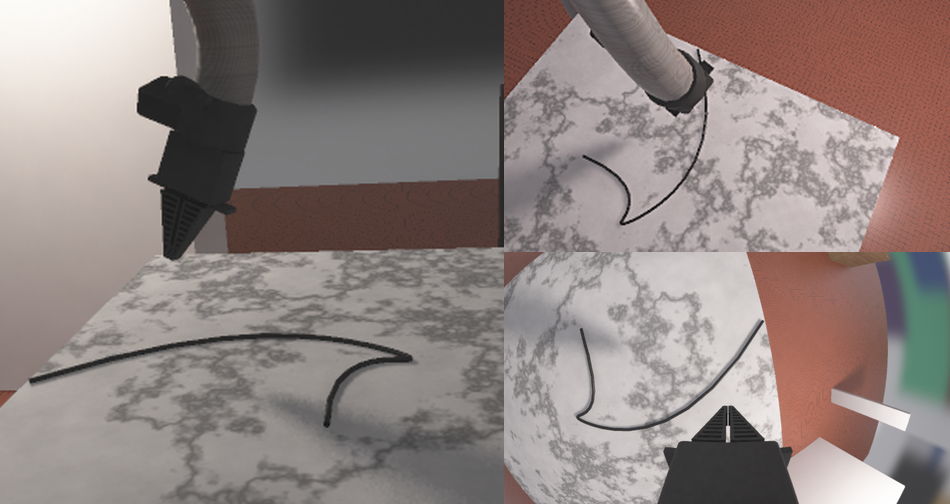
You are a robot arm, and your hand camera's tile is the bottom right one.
i need the depth for the surface at x=607, y=393
Give it in centimetres. Round it. Reply in plain English. -> 20 cm.
Let me know the depth of the surface at x=594, y=279. Give it in centimetres. Round it. Reply in plain English. -> The depth is 16 cm.
the surface at x=848, y=338 or the surface at x=875, y=473 nearer to camera
Reply in plain English. -> The surface at x=875, y=473 is in front.
Find the depth of the surface at x=640, y=436. Give it in centimetres. Round it. Reply in plain English. -> It's 23 cm away.
i need the depth for the surface at x=646, y=343
Give it in centimetres. Round it. Reply in plain English. -> That's 21 cm.
In this picture, how far from the camera is the surface at x=664, y=431 in centimetres? Round it. Reply in plain English. -> Roughly 25 cm from the viewpoint.
what is distance between the surface at x=848, y=338 and the surface at x=640, y=436
Give it in centimetres. Round it. Reply in plain English. -> It comes to 225 cm.
